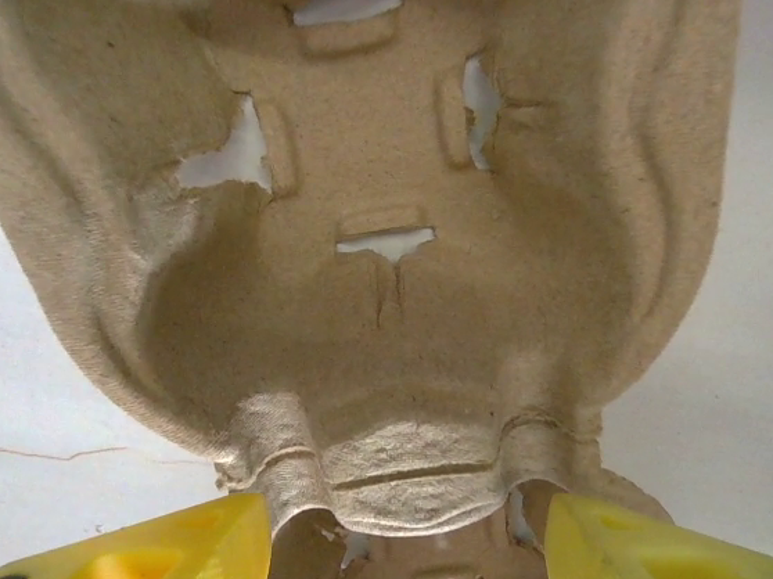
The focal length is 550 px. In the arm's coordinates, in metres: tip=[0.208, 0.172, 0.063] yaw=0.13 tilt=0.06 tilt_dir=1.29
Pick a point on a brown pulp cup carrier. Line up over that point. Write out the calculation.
Brown pulp cup carrier: at (402, 395)
Going straight down, the gripper lands at: (409, 520)
Offset right in the image ≈ -0.001 m
Offset up in the image ≈ 0.022 m
Image right, in the arm's axes = (cos(yaw), sin(yaw)) = (cos(0.13), sin(0.13)) = (0.992, 0.130)
Image up, in the arm's axes = (-sin(yaw), cos(yaw)) = (-0.130, 0.992)
Move = offset right × image right + offset up × image up = -0.001 × (0.992, 0.130) + 0.022 × (-0.130, 0.992) = (-0.004, 0.022) m
Goal = tip + move = (0.208, 0.172) + (-0.004, 0.022) = (0.204, 0.194) m
Length of the move = √((-0.004)² + 0.022²) = 0.022 m
Lined up already (within 0.02 m)? 0.022 ≥ 0.02, so no
